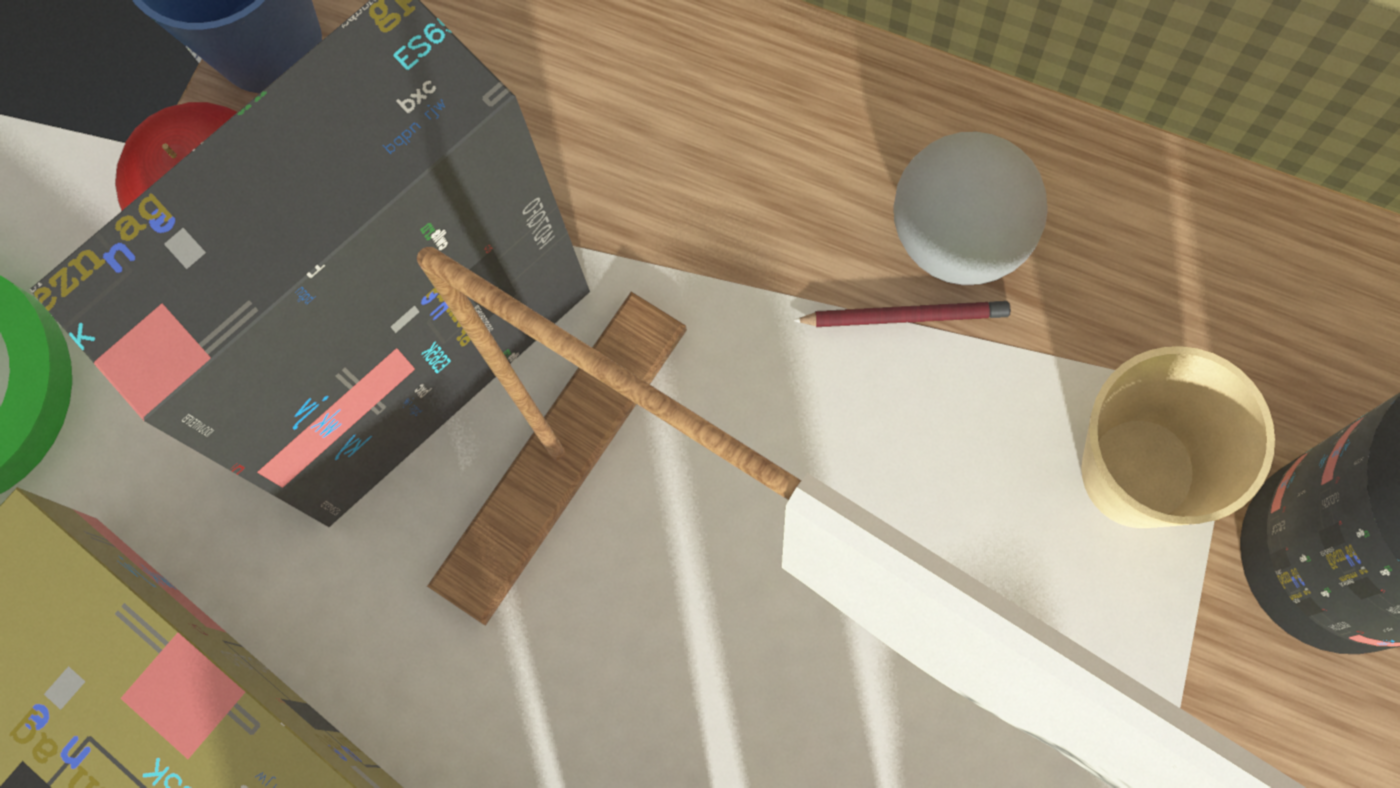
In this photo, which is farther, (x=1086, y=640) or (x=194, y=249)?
(x=1086, y=640)

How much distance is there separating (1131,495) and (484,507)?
0.930 ft

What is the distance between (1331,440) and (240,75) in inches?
19.75

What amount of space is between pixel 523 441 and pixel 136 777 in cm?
21.5

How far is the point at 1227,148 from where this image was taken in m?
1.030

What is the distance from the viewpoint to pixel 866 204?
0.740 m

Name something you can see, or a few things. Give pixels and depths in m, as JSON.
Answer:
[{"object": "pen", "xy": [907, 314], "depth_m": 0.718}, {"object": "cup", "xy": [1176, 440], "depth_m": 0.702}]

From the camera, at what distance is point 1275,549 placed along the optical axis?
25.42 inches

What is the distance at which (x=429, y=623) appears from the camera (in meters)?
0.703

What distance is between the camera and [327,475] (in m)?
0.663

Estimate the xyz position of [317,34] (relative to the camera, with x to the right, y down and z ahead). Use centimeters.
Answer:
(-18.2, -17.1, 76.0)

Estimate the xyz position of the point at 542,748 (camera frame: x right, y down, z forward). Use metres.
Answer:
(-0.068, 0.153, 0.688)

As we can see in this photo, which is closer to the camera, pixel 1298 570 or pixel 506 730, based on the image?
pixel 1298 570

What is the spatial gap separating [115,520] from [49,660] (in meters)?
0.106

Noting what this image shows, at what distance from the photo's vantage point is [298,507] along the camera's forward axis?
66.7cm

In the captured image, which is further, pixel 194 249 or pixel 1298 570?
pixel 1298 570

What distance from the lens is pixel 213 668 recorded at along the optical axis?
2.043 feet

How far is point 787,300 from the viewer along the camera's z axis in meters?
0.730
